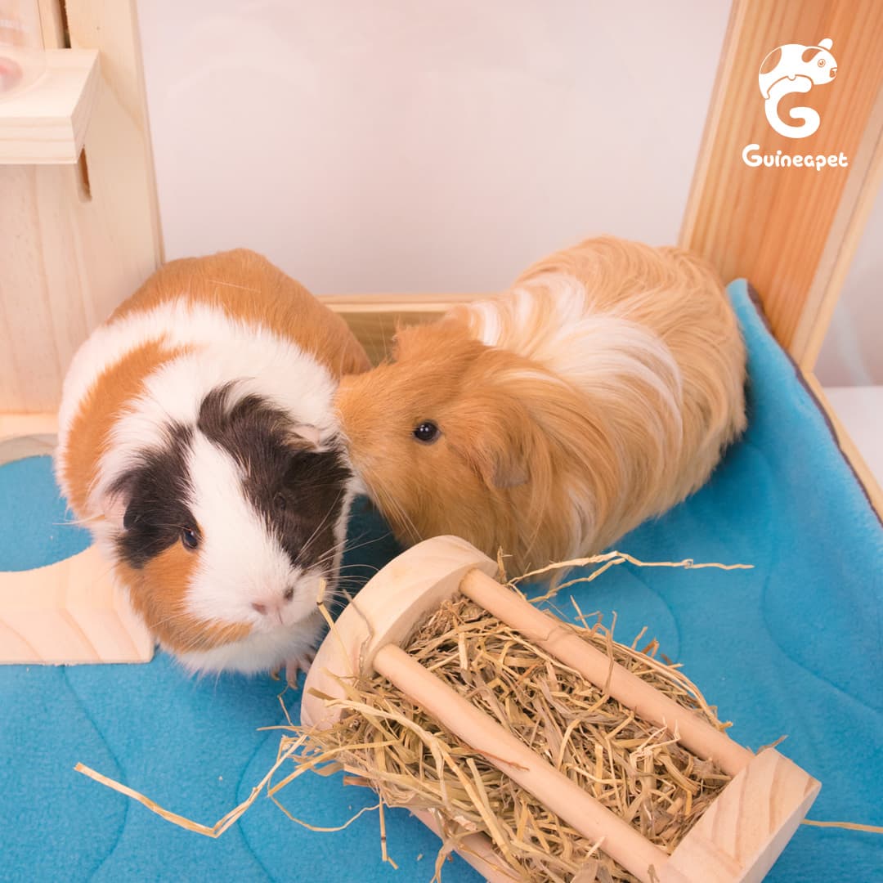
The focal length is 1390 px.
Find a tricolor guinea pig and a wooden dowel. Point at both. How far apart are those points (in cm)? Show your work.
Tricolor guinea pig: at (214, 459), depth: about 56.9 cm
Wooden dowel: at (603, 671), depth: about 53.9 cm
Gap across the image: about 17.6 cm
Depth gap = 56.9 - 53.9 = 3.0 cm
Total distance = sqrt(gap across the image^2 + depth gap^2) = sqrt(17.6^2 + 3.0^2) = 17.9 cm
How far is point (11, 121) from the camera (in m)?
0.580
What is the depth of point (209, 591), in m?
0.560
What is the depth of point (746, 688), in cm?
65.6
